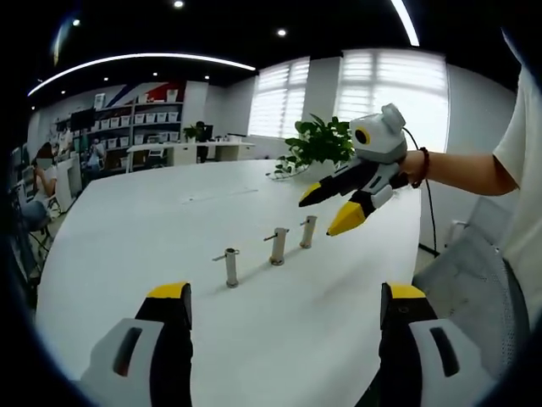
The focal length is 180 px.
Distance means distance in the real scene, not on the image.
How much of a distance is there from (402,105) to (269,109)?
282.3 centimetres

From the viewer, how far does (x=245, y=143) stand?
330.8 cm

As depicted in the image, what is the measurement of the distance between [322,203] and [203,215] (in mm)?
398

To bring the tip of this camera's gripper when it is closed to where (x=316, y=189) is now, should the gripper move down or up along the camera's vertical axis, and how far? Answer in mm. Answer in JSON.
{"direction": "up", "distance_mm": 83}

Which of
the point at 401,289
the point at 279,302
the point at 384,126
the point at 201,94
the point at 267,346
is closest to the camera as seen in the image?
the point at 401,289

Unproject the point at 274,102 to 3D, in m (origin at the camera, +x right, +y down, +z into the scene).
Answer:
(-0.192, -2.309, 3.476)

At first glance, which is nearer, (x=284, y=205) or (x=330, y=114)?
(x=284, y=205)

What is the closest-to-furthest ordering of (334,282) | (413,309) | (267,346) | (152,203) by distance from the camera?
(413,309)
(267,346)
(334,282)
(152,203)

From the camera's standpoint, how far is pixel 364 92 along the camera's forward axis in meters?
2.049

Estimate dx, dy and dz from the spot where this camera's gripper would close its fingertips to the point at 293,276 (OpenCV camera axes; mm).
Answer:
(13, 55, 158)

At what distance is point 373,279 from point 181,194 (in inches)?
23.08

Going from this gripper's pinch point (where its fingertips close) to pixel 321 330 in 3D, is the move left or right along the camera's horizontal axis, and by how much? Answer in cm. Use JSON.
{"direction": "right", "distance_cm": 4.4}

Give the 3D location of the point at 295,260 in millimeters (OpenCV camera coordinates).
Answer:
(23, 98, 313)

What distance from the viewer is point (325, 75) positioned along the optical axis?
2.412 m

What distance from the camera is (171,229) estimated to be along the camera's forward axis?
337 millimetres

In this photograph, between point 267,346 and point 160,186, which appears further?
point 160,186

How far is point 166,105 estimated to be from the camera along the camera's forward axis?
354.3 centimetres

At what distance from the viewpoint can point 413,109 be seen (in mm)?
1605

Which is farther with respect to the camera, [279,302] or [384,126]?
[279,302]

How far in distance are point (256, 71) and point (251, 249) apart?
494.9 cm

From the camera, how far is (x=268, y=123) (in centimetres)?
369.4

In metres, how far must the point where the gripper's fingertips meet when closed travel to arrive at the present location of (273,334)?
0.109

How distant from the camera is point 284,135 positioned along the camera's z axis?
11.334ft

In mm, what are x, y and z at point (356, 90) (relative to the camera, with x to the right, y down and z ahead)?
(1103, -1766, 2135)

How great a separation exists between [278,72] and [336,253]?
4284mm

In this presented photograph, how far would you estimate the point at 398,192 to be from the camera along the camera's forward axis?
1.081m

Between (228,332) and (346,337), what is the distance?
0.476 ft
